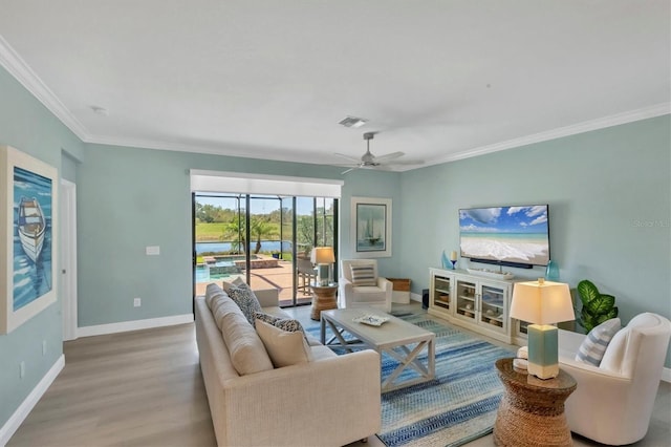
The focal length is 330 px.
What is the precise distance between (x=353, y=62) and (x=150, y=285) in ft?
13.4

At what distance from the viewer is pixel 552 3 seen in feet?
5.51

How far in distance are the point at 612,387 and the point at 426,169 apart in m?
4.32

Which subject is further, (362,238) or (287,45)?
(362,238)

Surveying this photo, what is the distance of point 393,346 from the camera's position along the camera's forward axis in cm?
288

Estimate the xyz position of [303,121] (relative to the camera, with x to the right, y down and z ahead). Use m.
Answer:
(-0.35, -1.12, 3.57)

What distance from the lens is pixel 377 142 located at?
175 inches

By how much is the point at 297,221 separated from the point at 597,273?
4.19 meters

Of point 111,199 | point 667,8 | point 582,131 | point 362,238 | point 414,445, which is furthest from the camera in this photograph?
point 362,238

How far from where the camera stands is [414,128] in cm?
384

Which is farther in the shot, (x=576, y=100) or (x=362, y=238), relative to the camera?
(x=362, y=238)

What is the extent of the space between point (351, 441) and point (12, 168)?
2885 millimetres

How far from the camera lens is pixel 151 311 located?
4582 mm

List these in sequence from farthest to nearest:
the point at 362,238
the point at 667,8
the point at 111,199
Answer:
the point at 362,238, the point at 111,199, the point at 667,8

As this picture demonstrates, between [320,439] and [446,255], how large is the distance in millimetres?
3992

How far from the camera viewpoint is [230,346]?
2.05 meters

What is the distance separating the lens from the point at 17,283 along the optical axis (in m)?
2.30

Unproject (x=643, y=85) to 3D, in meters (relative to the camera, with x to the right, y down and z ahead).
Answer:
(2.51, -1.12, 2.65)

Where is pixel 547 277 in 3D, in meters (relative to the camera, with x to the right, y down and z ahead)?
(2.50, 0.64, 3.83)

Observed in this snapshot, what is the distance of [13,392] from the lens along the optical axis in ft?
7.65

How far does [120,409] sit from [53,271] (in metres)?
1.44

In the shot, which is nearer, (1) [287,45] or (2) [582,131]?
(1) [287,45]

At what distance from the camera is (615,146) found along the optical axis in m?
3.44
